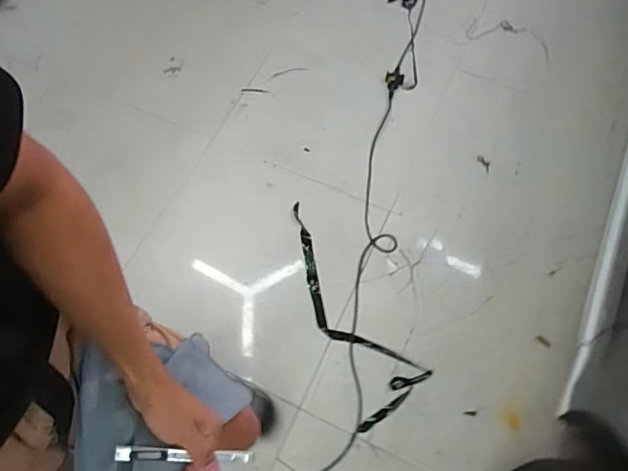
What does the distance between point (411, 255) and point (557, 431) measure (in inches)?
21.76

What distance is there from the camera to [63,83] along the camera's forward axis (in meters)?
1.570

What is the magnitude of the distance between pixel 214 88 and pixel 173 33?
28.6 cm

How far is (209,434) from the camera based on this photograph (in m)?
0.478

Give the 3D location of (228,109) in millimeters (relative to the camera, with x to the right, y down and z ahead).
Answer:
(-276, -407, 1552)

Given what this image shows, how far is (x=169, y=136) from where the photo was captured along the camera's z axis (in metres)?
1.533

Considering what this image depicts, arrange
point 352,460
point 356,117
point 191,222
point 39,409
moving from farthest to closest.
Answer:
1. point 356,117
2. point 191,222
3. point 352,460
4. point 39,409

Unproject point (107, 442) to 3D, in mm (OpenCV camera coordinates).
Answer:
(-202, 202, 470)

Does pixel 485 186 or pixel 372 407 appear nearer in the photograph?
pixel 372 407

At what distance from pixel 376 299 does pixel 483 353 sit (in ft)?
0.992

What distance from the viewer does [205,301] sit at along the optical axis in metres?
1.310

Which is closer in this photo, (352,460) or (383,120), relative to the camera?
(352,460)

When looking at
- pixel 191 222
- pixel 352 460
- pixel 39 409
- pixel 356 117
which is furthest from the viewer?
pixel 356 117

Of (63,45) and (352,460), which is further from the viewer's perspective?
(63,45)

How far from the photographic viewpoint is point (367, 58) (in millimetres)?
1639

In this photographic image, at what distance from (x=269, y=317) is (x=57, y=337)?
845mm

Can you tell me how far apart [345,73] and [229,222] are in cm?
65.0

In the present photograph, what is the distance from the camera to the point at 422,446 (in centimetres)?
115.2

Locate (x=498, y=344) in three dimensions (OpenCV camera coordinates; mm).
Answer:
(475, 281, 1237)

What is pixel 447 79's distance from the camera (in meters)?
1.634

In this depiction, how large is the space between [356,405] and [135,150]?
1014mm

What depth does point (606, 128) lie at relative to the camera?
152.4 centimetres

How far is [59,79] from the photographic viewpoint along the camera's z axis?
157.0cm
